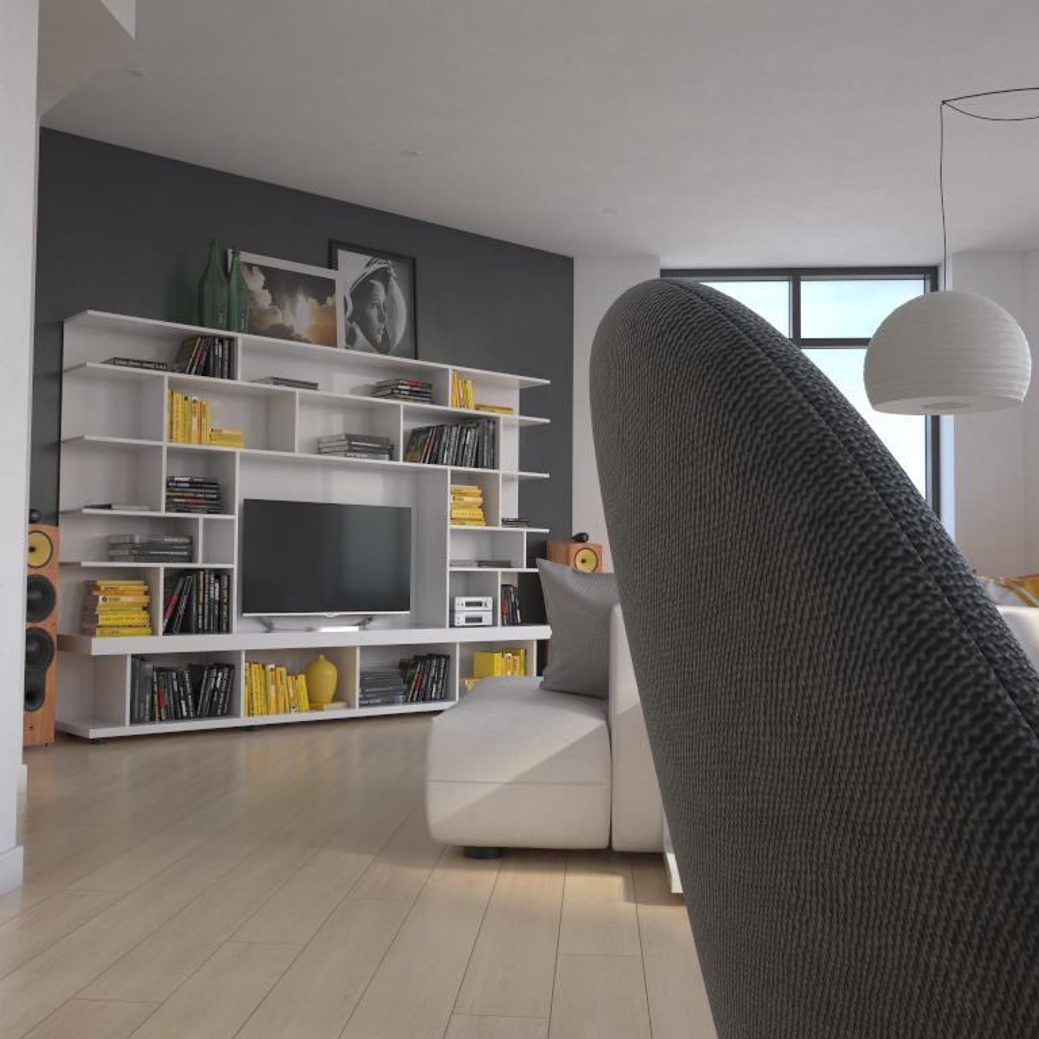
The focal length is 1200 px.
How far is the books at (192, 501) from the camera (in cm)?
618.3
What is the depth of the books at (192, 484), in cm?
620.0
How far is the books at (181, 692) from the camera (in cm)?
601.5
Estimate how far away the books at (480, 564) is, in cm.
743.7
